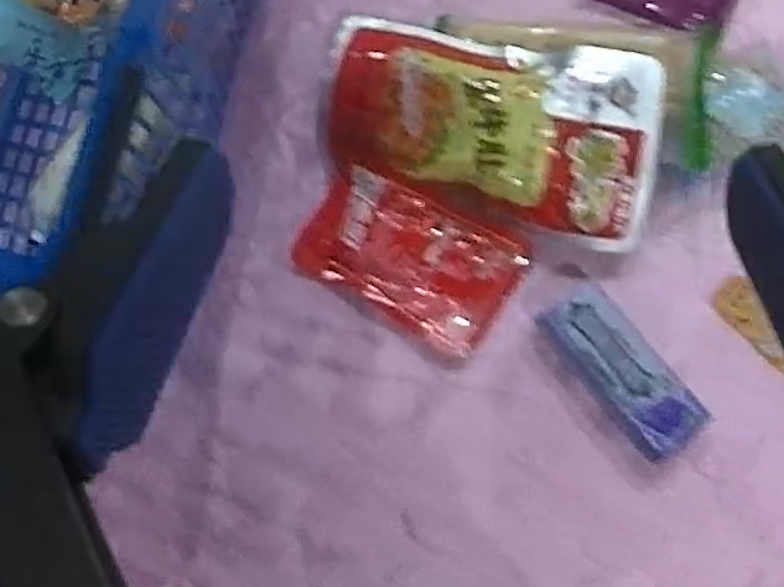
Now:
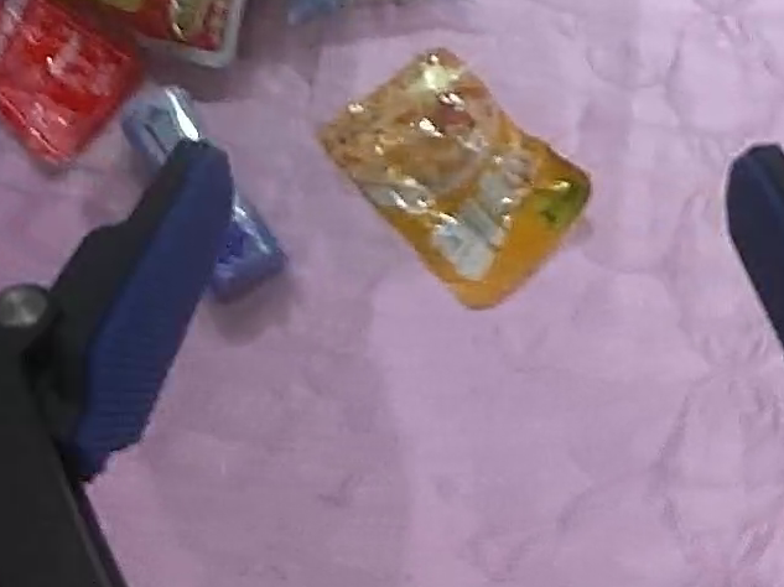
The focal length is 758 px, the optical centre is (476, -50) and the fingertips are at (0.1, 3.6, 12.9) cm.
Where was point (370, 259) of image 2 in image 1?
[778, 408]
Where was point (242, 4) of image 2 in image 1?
[647, 195]
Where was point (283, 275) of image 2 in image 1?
[708, 432]
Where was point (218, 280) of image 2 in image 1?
[655, 445]
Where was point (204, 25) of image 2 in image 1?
[610, 217]
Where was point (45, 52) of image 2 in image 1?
[416, 241]
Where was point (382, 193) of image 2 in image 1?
[769, 346]
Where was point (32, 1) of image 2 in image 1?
[391, 188]
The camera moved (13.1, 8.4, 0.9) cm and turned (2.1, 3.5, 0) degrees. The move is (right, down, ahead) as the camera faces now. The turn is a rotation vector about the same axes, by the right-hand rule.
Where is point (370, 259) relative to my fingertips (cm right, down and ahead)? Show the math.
Match in image 1: (778, 408)
Lens distortion: too large to triangulate
Depth ≈ 22.8 cm
Right of the camera ≈ -3.4 cm
Down from the camera ≈ 9.9 cm
From the fingertips = (right, down, depth) − fingertips = (-3.4, 9.9, 22.8) − (0.1, 3.6, 12.9) = (-3.5, 6.3, 9.9) cm
Would closing now pinch that exact spot? no
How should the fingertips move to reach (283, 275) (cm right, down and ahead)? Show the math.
Match in image 1: (708, 432)
Lens distortion: too large to triangulate
Depth ≈ 22.3 cm
Right of the camera ≈ -6.2 cm
Down from the camera ≈ 10.5 cm
From the fingertips = (right, down, depth) − fingertips = (-6.2, 10.5, 22.3) − (0.1, 3.6, 12.9) = (-6.3, 6.9, 9.4) cm
Would closing now pinch that exact spot? no
